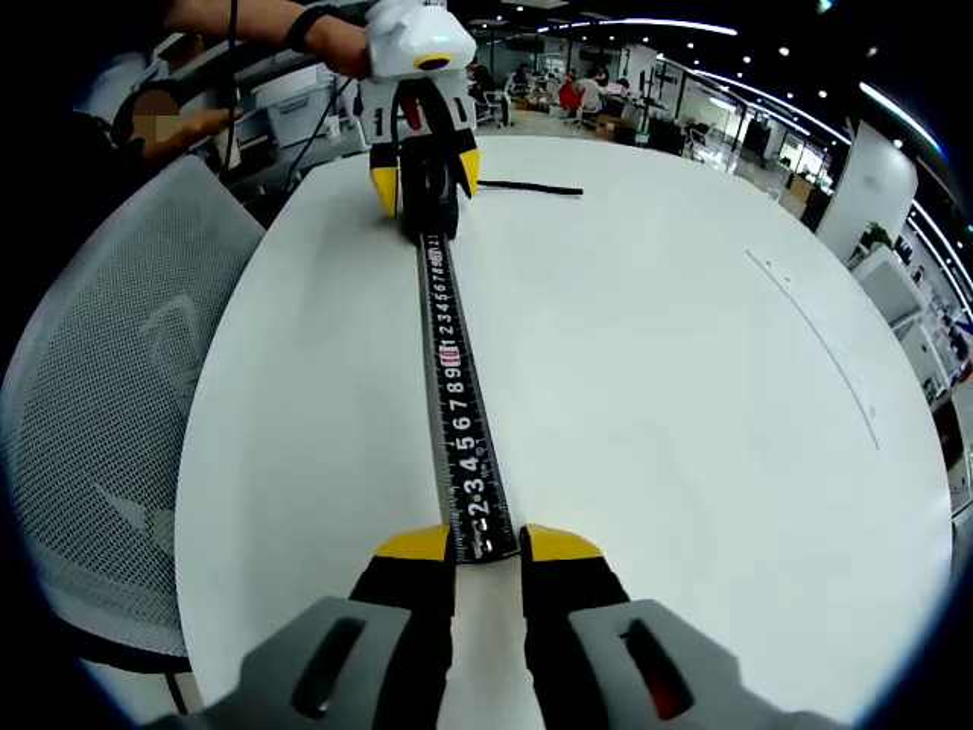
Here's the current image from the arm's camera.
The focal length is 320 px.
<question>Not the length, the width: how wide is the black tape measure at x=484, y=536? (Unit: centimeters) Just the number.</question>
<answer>2.6</answer>
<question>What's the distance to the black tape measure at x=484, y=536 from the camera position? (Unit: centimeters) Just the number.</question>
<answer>11.6</answer>
